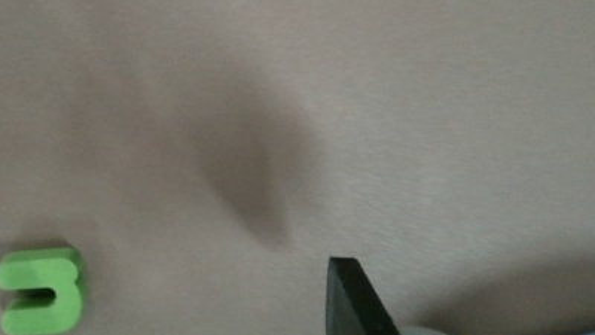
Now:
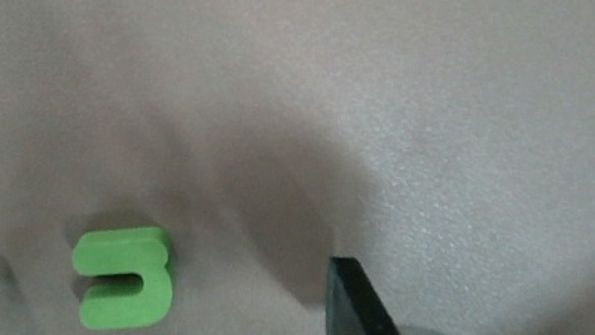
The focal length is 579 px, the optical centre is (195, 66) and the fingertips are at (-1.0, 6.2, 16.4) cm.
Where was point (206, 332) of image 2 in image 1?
out of view
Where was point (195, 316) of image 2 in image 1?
[103, 324]
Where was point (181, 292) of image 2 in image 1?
[91, 302]
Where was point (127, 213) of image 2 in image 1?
[46, 233]
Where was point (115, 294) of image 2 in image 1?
[32, 305]
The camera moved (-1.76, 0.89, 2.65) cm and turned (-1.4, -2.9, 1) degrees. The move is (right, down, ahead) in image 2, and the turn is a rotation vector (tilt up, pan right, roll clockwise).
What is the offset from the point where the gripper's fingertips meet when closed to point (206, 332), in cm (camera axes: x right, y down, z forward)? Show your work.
In image 1: out of view, so can't triangulate
Depth ≈ 15.3 cm
Right of the camera = (x - centre x) * depth / focal length = (206 - 195) * 15.3 / 579 = 0.3 cm
Down from the camera = (y - centre y) * depth / focal length = (332 - 66) * 15.3 / 579 = 7.0 cm
From the fingertips = (right, down, depth) - fingertips = (0.3, 7.0, 15.3) - (-1.0, 6.2, 16.4) = (1.3, 0.8, -1.1) cm
If I closed now, would that point be between the fingertips? yes
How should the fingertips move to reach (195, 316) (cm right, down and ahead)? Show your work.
In image 1: (103, 324)
Lens distortion: small
Without the rotation = (103, 324) rotated by (1.4, 2.9, -1) degrees = (138, 307)
Disparity in x = 138 - 195 = -57 px
Pixels from centre = 138 - 195 = -57 px
Depth = (focal length * move right - pixels from centre * move ahead) / disparity = (579 * (-1.76) - (-57) * 2.65) / (-57) = (-1019.04 - (-151.05)) / (-57) = -867.99 / (-57) = 15.2 cm
Right of the camera = (x - centre x) * depth / focal length = (195 - 195) * 15.2 / 579 = 0.0 cm
Down from the camera = (y - centre y) * depth / focal length = (316 - 66) * 15.2 / 579 = 6.6 cm
From the fingertips = (right, down, depth) - fingertips = (0.0, 6.6, 15.2) - (-1.0, 6.2, 16.4) = (1.0, 0.4, -1.2) cm
If I closed now, would that point be between the fingertips? yes
